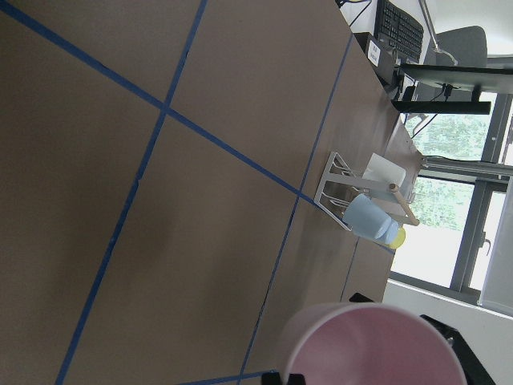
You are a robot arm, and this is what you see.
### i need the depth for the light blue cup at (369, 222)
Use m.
0.795 m.

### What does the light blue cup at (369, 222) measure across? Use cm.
9.8 cm.

